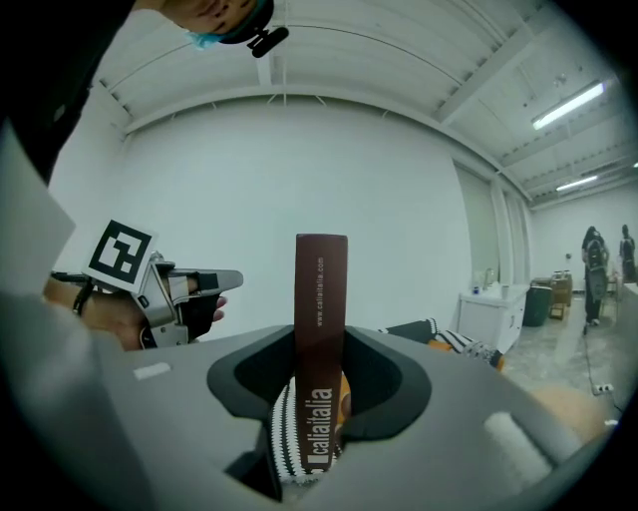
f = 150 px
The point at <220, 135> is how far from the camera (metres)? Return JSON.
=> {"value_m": 0.967}
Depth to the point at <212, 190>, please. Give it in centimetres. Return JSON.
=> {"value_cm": 91.9}
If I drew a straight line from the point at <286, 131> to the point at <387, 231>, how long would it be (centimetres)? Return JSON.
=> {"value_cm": 115.7}
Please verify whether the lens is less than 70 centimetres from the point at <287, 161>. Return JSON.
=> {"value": false}
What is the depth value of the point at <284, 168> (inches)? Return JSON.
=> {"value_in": 39.9}
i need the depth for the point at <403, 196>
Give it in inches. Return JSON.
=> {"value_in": 44.8}
